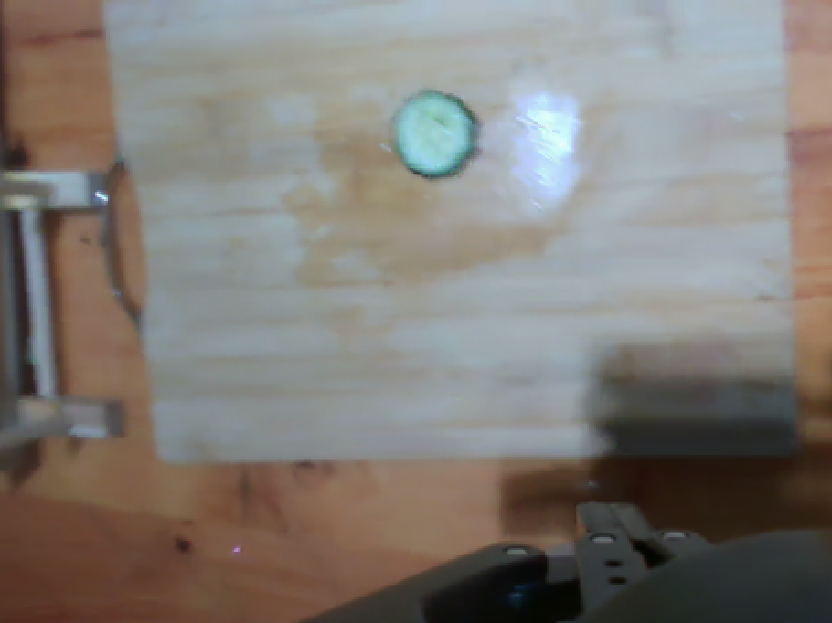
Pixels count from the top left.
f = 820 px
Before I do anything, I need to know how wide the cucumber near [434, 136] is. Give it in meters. Approx. 0.040 m.
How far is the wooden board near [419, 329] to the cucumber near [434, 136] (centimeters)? Approx. 9.7 cm.
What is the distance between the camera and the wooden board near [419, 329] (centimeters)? Approx. 42.2 cm.
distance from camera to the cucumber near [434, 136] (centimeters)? Approx. 39.3 cm.
